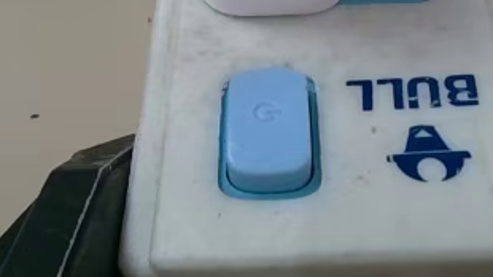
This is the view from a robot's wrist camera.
If the photo were rotated 180 degrees, which side of the blue switch would the power strip be on, right or left?
left

Suppose the gripper picks items starting from the bottom of the frame and working up. Which of the power strip or the blue switch does it pick second?
the blue switch

If the picture were gradually cropped from its left side, which of the blue switch or the power strip would survive longer?
the power strip

With y measured upward from the image's bottom edge, which of the power strip or the blue switch comes first when sorting by y ascending?
the power strip

